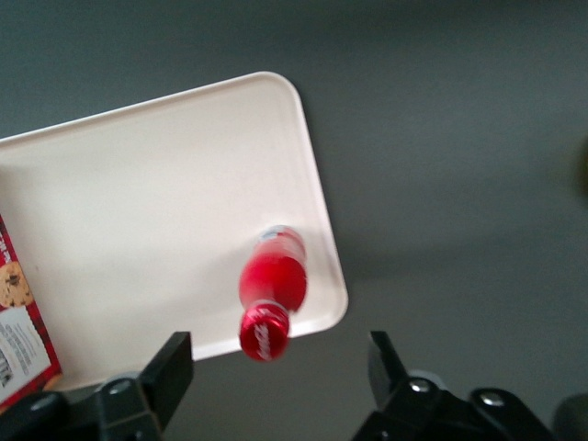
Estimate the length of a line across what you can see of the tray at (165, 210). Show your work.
Actual span ~ 31.5 cm
Edge pixels: (23, 268), (322, 193)
Span in the image = sqrt((322 - 23)**2 + (268 - 193)**2) = 308 px
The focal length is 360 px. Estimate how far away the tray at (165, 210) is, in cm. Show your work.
Depth = focal length * actual span / span in the image = 360 * 31.5 / 308 = 36.8 cm
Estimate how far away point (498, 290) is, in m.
0.382
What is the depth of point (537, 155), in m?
0.361
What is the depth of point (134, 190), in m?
0.353
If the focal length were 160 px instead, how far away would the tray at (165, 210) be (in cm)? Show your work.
Depth = focal length * actual span / span in the image = 160 * 31.5 / 308 = 16.4 cm
